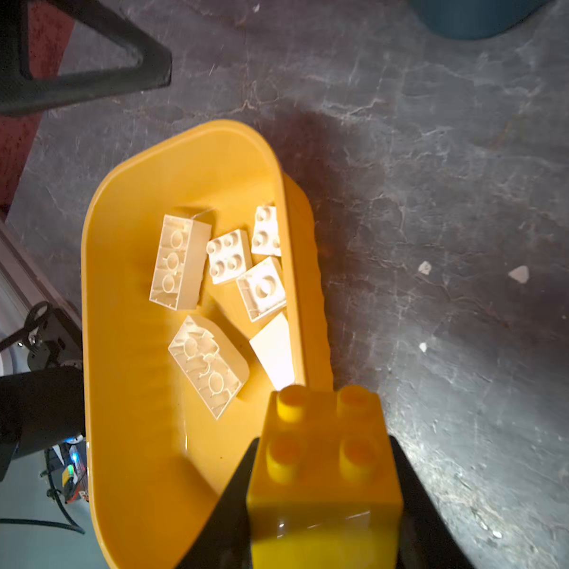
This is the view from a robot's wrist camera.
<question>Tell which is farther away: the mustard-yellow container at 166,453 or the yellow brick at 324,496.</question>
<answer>The mustard-yellow container is further.</answer>
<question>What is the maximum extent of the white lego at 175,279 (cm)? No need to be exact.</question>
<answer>Maybe 7 centimeters.</answer>
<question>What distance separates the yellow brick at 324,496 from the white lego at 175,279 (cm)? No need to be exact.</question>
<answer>~21 centimeters</answer>
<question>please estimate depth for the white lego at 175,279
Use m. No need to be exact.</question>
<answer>Looks like 0.24 meters.</answer>
